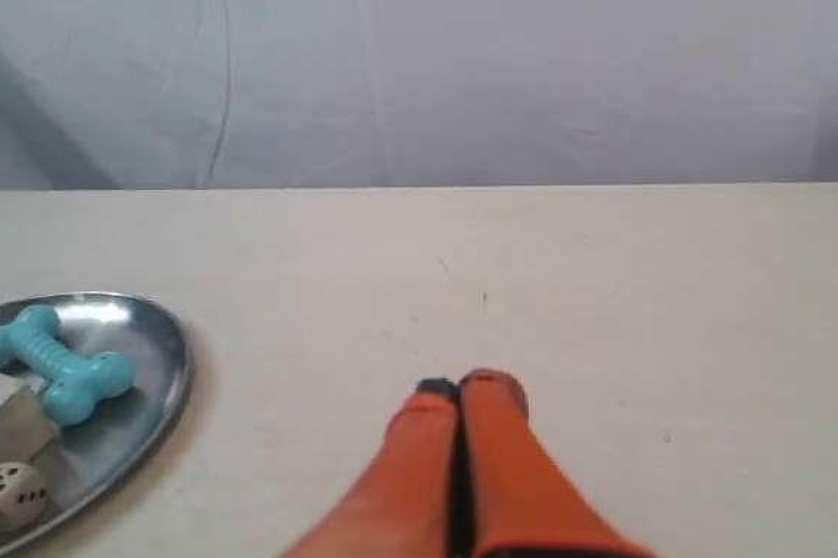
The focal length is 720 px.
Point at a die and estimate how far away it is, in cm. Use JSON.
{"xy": [18, 482], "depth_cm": 40.9}
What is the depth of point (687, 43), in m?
0.700
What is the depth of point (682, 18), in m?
0.688
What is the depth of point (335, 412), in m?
0.475
